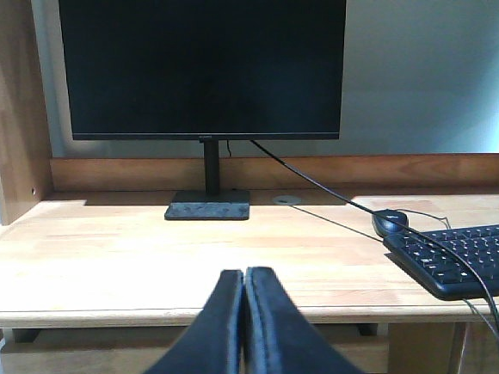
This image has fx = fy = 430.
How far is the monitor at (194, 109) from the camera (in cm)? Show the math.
Actual span ~ 53.9 cm
Endpoints: (70, 109), (341, 109)
Span in the image = 341 - 70 = 271 px
Distance = focal length * actual span / span in the image = 430 * 53.9 / 271 = 85.5 cm
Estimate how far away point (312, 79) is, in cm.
84.8
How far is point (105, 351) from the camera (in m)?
0.570
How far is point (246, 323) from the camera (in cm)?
10.1
